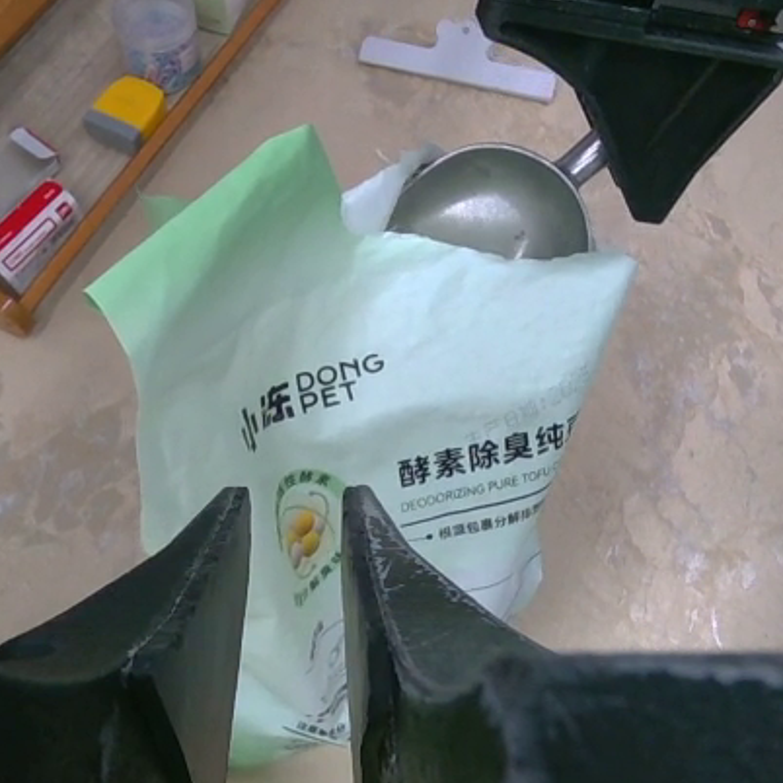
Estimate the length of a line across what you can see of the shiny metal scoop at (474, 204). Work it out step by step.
Physical span ≈ 7.3 cm
Opposite edges: (394, 211), (579, 196)
Apparent span = √((579 - 394)² + (211 - 196)²) = 186 px
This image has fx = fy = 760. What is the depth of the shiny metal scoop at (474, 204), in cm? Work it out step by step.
Distance from the camera = focal length × physical span / apparent span = 760 × 7.3 / 186 = 29.8 cm
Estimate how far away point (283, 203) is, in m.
0.22
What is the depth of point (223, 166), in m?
0.55
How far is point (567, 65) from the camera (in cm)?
24.6
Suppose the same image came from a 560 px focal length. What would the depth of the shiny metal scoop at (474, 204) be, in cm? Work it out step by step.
Distance from the camera = focal length × physical span / apparent span = 560 × 7.3 / 186 = 22.0 cm
